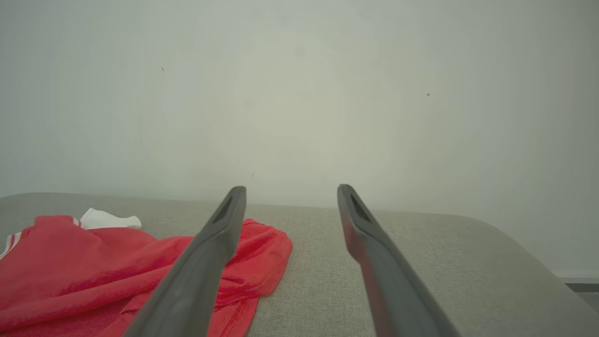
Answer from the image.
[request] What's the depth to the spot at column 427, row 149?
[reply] approx. 517 mm
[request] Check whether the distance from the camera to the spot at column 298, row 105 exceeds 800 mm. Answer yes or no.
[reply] no
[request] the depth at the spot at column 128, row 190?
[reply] approx. 630 mm
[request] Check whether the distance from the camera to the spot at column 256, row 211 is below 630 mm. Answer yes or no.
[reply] yes
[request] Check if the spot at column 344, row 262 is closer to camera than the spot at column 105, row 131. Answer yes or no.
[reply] yes
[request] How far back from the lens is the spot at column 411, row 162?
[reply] approx. 532 mm
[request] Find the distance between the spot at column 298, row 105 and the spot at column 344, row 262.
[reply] approx. 355 mm
